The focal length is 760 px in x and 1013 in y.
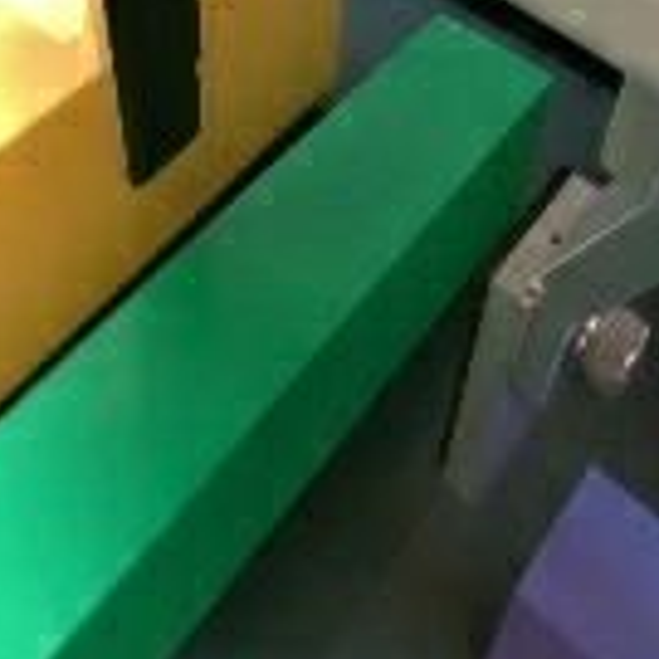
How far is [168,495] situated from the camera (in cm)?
13.6

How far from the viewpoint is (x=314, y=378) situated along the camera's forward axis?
0.537 ft

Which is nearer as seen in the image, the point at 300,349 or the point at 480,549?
the point at 300,349

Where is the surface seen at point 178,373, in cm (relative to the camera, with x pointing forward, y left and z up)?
(15.2, 3.1, -0.7)

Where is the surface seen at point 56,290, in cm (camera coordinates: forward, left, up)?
(18.9, 6.9, 0.7)

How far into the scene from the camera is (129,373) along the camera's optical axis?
0.151 meters

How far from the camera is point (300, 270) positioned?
0.171m

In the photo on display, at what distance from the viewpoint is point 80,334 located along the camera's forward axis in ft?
0.671

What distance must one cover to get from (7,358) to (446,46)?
13.6cm

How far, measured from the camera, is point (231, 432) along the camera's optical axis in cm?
14.6

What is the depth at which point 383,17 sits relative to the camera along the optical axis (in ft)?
0.991

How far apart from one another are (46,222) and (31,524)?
0.220ft

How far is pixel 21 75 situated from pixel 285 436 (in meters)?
0.086

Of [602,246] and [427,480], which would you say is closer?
[602,246]

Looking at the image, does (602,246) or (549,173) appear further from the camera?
(549,173)

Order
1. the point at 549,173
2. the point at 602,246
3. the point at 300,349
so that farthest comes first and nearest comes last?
the point at 549,173 > the point at 300,349 > the point at 602,246

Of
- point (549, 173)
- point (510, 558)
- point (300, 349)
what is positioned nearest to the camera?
point (300, 349)

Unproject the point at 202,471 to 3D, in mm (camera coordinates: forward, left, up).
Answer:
(140, 24, -20)

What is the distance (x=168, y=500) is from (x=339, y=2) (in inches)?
6.17

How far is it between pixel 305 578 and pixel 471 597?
0.038m

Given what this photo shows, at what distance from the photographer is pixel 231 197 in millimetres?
239

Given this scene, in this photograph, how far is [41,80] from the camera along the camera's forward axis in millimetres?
172

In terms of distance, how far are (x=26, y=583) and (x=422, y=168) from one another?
0.393ft
